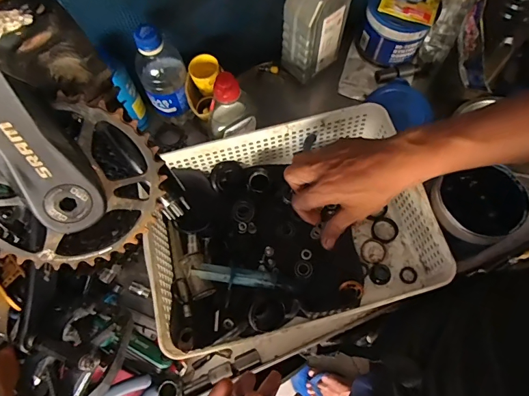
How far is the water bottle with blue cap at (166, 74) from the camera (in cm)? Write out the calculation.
Opposite edges: (139, 25), (184, 124)
True span ≈ 14.8 cm
Apparent span = √((184 − 139)² + (124 − 25)²) = 109 px
Focal length ≈ 390 px
Distance = focal length × true span ÷ apparent span = 390 × 14.8 ÷ 109 = 53.0 cm
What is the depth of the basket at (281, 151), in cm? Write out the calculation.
Opposite edges: (148, 272), (428, 200)
True span ≈ 36.4 cm
Apparent span = √((428 − 148)² + (272 − 200)²) = 289 px
Distance = focal length × true span ÷ apparent span = 390 × 36.4 ÷ 289 = 49.1 cm
